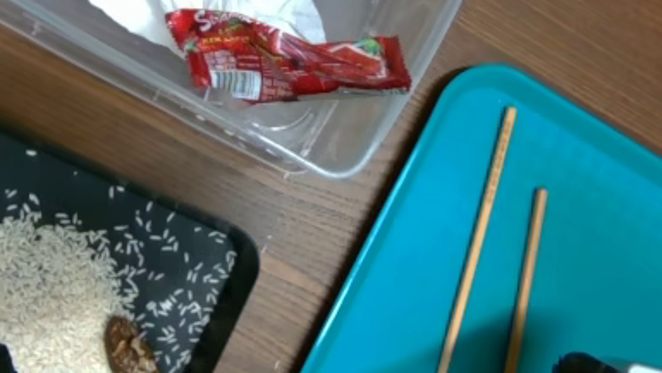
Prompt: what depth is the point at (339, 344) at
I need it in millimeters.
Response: 392 millimeters

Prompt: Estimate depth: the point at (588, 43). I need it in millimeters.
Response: 445 millimeters

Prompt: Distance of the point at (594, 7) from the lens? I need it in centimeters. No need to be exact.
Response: 45 centimeters

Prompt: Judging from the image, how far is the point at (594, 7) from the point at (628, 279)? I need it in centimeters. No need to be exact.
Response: 21 centimeters

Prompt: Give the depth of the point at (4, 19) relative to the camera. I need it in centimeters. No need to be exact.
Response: 33 centimeters

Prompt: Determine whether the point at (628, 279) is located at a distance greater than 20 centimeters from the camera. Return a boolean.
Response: true

